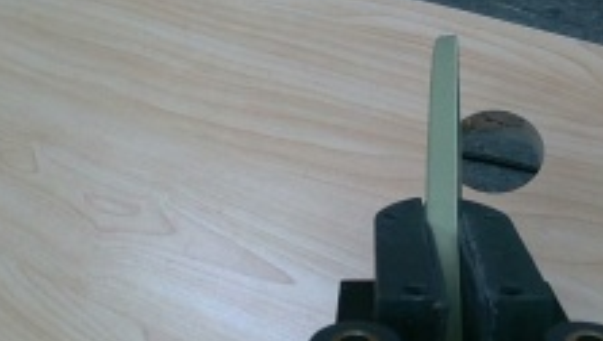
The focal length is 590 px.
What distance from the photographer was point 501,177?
0.949 ft

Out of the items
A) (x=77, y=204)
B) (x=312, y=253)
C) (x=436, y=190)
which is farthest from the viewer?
(x=77, y=204)

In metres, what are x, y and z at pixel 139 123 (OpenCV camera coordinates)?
(-0.091, -0.026, 0.357)

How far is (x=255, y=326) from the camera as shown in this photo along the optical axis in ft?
0.903

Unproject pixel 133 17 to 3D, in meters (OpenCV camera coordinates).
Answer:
(-0.105, -0.098, 0.404)

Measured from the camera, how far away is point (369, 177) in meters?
0.301

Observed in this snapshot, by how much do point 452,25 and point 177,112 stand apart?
167 millimetres

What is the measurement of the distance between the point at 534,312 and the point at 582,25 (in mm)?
1121

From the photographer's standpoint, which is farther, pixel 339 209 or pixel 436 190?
pixel 339 209

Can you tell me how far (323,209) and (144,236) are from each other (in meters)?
0.094

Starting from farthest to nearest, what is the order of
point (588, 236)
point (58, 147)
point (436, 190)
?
point (58, 147)
point (588, 236)
point (436, 190)

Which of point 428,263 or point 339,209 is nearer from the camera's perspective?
point 428,263

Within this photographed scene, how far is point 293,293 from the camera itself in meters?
0.279

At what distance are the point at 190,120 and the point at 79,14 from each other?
0.130m

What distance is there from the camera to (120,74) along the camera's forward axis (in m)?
0.380

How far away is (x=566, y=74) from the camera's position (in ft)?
0.995

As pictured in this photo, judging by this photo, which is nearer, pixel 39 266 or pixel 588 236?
pixel 588 236

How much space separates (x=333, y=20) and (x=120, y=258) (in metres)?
0.183

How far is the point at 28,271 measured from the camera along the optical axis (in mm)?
322

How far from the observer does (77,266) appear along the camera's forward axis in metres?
0.317

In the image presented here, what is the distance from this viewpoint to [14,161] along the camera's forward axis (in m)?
0.365

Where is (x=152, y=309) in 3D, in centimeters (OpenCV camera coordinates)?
(-7.1, 6.8, 29.3)

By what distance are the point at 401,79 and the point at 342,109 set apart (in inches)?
1.47
